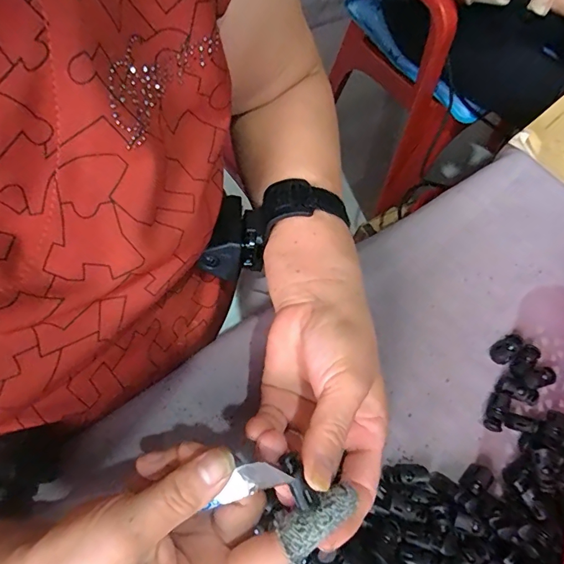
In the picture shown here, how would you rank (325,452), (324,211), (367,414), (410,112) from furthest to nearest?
(410,112) > (324,211) > (367,414) > (325,452)

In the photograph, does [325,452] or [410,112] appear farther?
[410,112]

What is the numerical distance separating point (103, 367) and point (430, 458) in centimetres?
23.3

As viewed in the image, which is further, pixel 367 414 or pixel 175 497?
pixel 367 414

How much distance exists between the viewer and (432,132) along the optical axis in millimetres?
775

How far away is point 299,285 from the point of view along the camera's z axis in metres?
0.27

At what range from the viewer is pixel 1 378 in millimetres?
199

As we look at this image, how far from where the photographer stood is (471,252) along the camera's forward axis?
365 mm

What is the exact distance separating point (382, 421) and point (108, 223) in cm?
18.4

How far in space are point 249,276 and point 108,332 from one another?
0.21 meters

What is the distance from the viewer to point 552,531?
0.878ft

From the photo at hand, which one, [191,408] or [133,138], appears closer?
[133,138]

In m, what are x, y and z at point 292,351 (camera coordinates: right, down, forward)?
(0.006, 0.042, 0.257)

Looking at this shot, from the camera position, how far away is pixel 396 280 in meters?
0.35

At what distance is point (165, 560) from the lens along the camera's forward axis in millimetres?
194

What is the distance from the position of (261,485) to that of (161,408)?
0.12 m

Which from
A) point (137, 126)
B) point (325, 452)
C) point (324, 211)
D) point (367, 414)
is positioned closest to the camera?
point (137, 126)

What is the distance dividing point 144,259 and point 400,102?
740 millimetres

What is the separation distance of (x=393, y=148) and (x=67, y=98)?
77.1 centimetres

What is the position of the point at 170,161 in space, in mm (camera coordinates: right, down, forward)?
(-56, -61, 216)

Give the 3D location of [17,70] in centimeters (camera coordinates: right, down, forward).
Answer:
(-9.7, -7.8, 15.7)

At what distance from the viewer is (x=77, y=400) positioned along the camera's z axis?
272mm

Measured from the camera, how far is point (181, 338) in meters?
0.31
